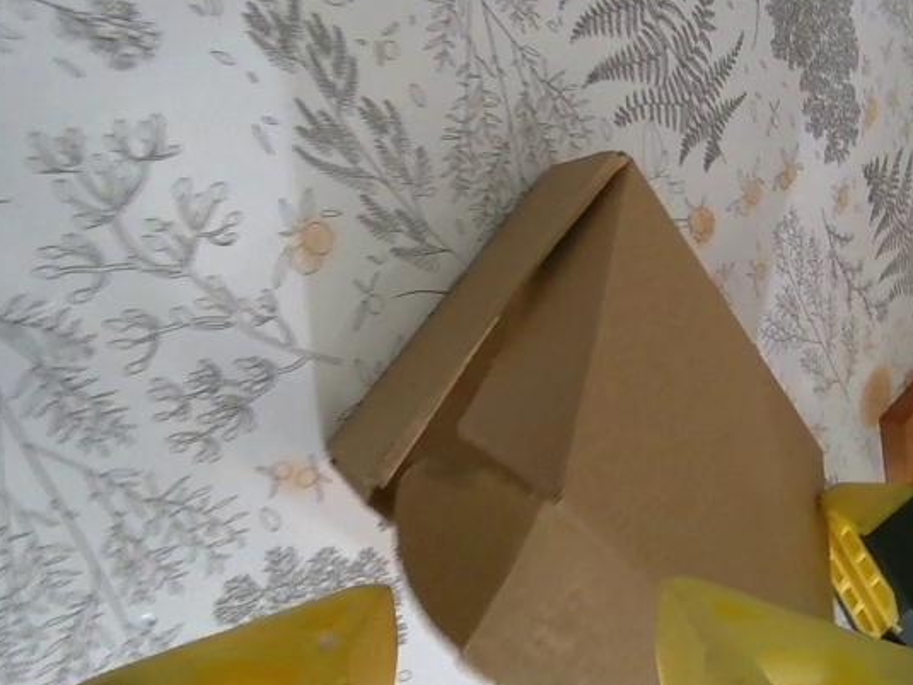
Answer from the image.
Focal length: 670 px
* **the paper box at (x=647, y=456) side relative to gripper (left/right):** right
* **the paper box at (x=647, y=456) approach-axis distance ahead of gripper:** 8.7 cm
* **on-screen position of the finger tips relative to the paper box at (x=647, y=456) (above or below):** below
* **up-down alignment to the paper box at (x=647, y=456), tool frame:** down 3.1 cm
